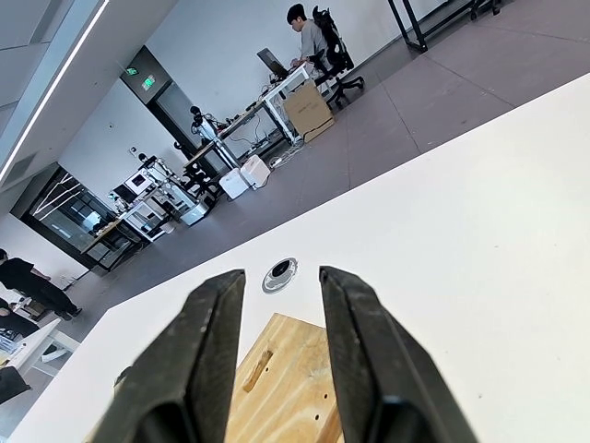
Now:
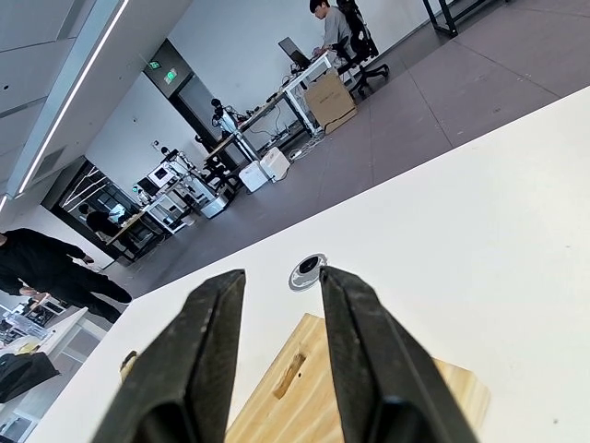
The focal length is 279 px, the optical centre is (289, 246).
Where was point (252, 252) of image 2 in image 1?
[230, 257]
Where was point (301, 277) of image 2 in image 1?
[274, 280]
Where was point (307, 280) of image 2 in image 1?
[279, 282]
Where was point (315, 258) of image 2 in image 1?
[287, 262]
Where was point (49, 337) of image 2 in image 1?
[19, 351]
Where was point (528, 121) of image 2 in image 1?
[472, 136]
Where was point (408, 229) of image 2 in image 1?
[369, 233]
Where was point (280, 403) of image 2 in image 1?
[249, 396]
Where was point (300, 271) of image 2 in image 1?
[272, 275]
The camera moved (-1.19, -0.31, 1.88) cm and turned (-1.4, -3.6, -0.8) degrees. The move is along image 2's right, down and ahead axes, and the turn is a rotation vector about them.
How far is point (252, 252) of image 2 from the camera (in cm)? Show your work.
In image 1: (230, 257)
Lens distortion: small
Without the rotation = (230, 257) rotated by (1.4, 3.6, 0.8) degrees = (248, 249)
Parallax in x = 248 − 252 = -4 px, too small to triangulate
Depth ≈ 48.6 cm
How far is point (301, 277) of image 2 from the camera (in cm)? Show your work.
In image 1: (274, 280)
Lens distortion: small
Without the rotation = (274, 280) rotated by (1.4, 3.6, 0.8) degrees = (291, 273)
Parallax in x = 291 − 301 = -10 px
Pixels from centre = 291 − 289 = 2 px
Depth = (focal length × move right − pixels from centre × move ahead) / parallax = (279 × (-1.19) − 2 × 1.88) / (-10) = (-332.01 − 3.76) / (-10) = -335.77 / (-10) = 33.6 cm
